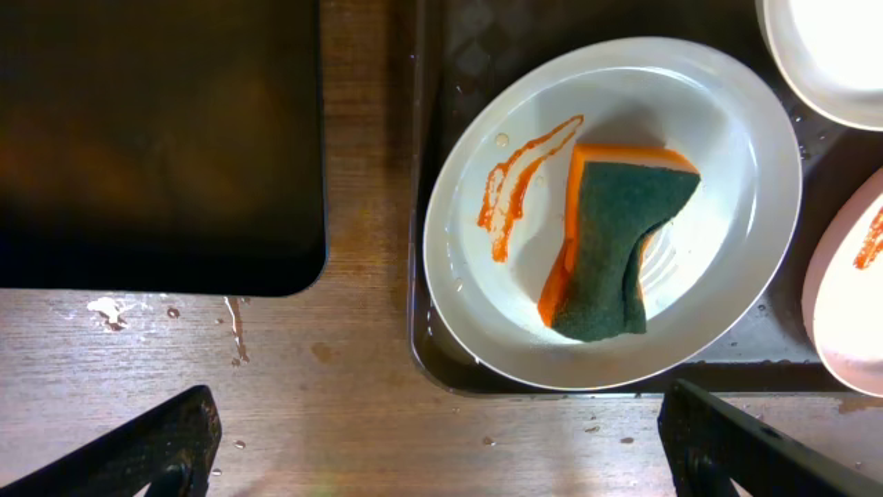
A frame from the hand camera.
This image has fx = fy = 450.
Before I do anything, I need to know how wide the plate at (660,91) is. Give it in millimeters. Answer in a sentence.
The plate at (660,91) is approximately 190 mm in width.

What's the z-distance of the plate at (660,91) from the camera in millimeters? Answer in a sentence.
The distance between the lens and the plate at (660,91) is 213 mm.

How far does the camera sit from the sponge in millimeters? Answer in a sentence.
The distance between the lens and the sponge is 202 mm.

